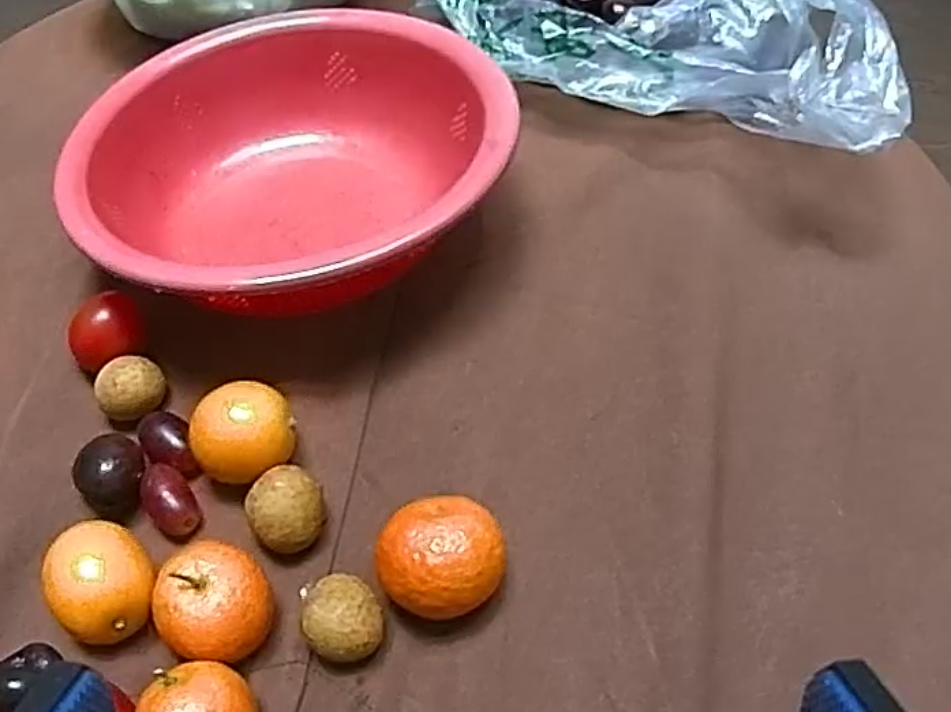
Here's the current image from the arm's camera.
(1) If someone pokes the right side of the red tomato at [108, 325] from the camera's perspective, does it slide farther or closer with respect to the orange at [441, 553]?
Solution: farther
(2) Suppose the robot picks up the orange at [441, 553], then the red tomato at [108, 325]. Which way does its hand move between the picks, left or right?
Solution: left
